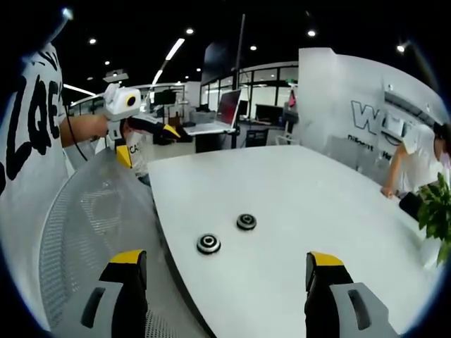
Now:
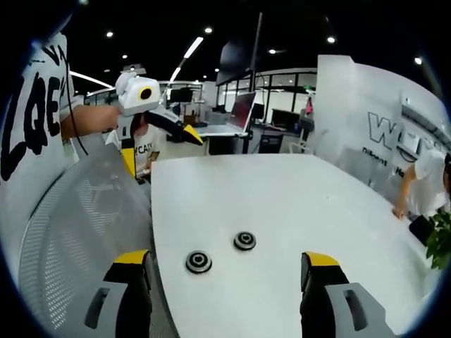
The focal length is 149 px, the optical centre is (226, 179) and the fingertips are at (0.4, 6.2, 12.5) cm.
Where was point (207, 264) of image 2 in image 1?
[216, 245]
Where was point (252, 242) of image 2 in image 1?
[253, 222]
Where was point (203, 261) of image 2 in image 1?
[213, 242]
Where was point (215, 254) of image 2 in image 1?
[222, 235]
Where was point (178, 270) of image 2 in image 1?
[191, 252]
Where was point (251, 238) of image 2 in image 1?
[251, 219]
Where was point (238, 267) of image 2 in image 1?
[244, 245]
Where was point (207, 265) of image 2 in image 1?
[217, 246]
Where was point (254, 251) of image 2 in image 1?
[256, 230]
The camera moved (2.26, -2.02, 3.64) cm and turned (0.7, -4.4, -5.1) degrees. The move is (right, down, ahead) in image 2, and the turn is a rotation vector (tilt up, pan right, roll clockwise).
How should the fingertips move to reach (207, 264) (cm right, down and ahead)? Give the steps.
Same point in image 1: (216, 245)
Lens distortion: too large to triangulate
Estimated depth ≈ 21.3 cm
Right of the camera ≈ -3.2 cm
Down from the camera ≈ 14.0 cm
From the fingertips = (right, down, depth) − fingertips = (-3.2, 14.0, 21.3) − (0.4, 6.2, 12.5) = (-3.6, 7.8, 8.8) cm
Would the fingertips close on that exact spot? no
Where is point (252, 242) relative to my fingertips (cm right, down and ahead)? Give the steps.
Same point in image 1: (253, 222)
Lens distortion: too large to triangulate
Estimated depth ≈ 26.2 cm
Right of the camera ≈ 4.9 cm
Down from the camera ≈ 12.0 cm
From the fingertips = (right, down, depth) − fingertips = (4.9, 12.0, 26.2) − (0.4, 6.2, 12.5) = (4.5, 5.8, 13.7) cm
Would the fingertips close on that exact spot? no
